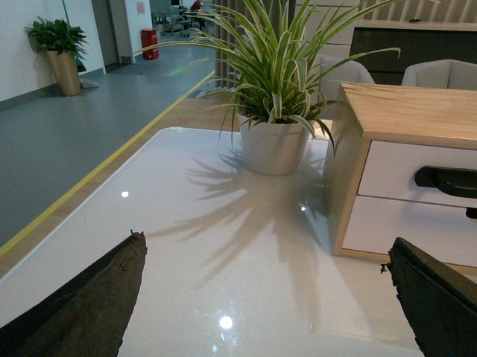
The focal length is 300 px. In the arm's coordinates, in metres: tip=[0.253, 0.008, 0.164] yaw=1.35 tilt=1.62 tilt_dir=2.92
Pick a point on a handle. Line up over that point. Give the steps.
Handle: at (447, 181)
Spot straight below the gripper: below the image
Gap right in the image ≈ 0.243 m
Gap up in the image ≈ 0.232 m
Image right, in the arm's axes = (cos(yaw), sin(yaw)) = (cos(1.35), sin(1.35)) = (0.219, 0.976)
Image up, in the arm's axes = (-sin(yaw), cos(yaw)) = (-0.976, 0.219)
Move = gap right · image right + gap up · image up = 0.243 · (0.219, 0.976) + 0.232 · (-0.976, 0.219) = (-0.173, 0.288) m
Goal = tip + move = (0.253, 0.008) + (-0.173, 0.288) = (0.080, 0.296) m
Length of the move = √((-0.173)² + 0.288²) = 0.336 m
Already lined up (within 0.02 m)? 0.336 ≥ 0.02, so no
